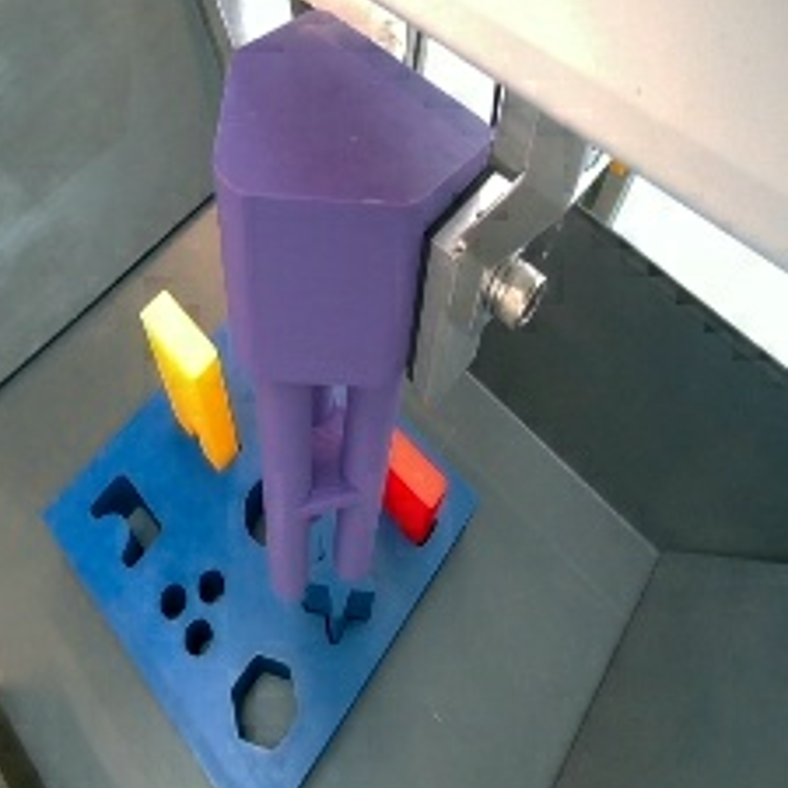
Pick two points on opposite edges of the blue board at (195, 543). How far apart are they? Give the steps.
Physical size ≈ 23.5 cm
Edges: (85, 472), (376, 661)
Size in pixels = √((376 - 85)² + (661 - 472)²) = 347 px
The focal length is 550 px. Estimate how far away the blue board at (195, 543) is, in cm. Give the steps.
Distance = focal length × physical size / size in pixels = 550 × 23.5 / 347 = 37.2 cm
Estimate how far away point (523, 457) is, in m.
0.475
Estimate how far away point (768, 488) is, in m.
0.363
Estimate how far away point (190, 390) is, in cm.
33.9
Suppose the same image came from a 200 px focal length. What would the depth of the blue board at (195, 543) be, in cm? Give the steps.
Distance = focal length × physical size / size in pixels = 200 × 23.5 / 347 = 13.5 cm
